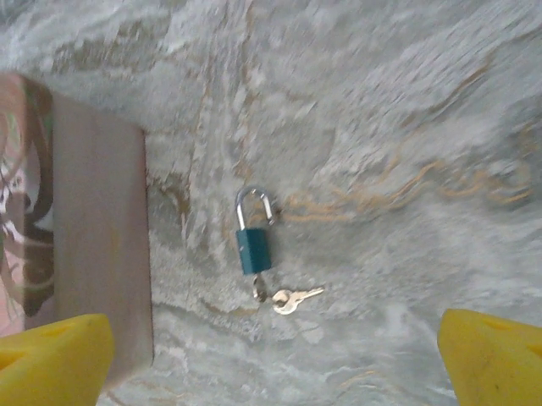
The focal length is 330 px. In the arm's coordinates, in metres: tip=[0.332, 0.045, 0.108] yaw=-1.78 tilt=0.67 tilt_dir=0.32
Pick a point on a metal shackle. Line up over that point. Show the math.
Metal shackle: pixel (257, 190)
Going straight down, the gripper lands at: (339, 287)
Gap right in the image ~ -0.048 m
Gap up in the image ~ 0.057 m
Image right, in the arm's axes = (cos(yaw), sin(yaw)) = (cos(-1.78), sin(-1.78)) = (-0.208, -0.978)
Image up, in the arm's axes = (-sin(yaw), cos(yaw)) = (0.978, -0.208)
Move = gap right * image right + gap up * image up = -0.048 * (-0.208, -0.978) + 0.057 * (0.978, -0.208) = (0.066, 0.035) m
Goal = tip + move = (0.332, 0.045) + (0.066, 0.035) = (0.398, 0.080) m
Distance to move = sqrt(0.066**2 + 0.035**2) = 0.075 m
Lined up before moving (within 0.02 m)? 0.075 >= 0.02, so no
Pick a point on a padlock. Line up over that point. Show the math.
Padlock: pixel (255, 255)
Going straight down, the gripper lands at: (339, 287)
Gap right in the image ~ -0.044 m
Gap up in the image ~ 0.018 m
Image right, in the arm's axes = (cos(yaw), sin(yaw)) = (cos(-1.78), sin(-1.78)) = (-0.208, -0.978)
Image up, in the arm's axes = (-sin(yaw), cos(yaw)) = (0.978, -0.208)
Move = gap right * image right + gap up * image up = -0.044 * (-0.208, -0.978) + 0.018 * (0.978, -0.208) = (0.027, 0.039) m
Goal = tip + move = (0.332, 0.045) + (0.027, 0.039) = (0.359, 0.084) m
Distance to move = sqrt(0.027**2 + 0.039**2) = 0.047 m
Lined up before moving (within 0.02 m)? 0.047 >= 0.02, so no
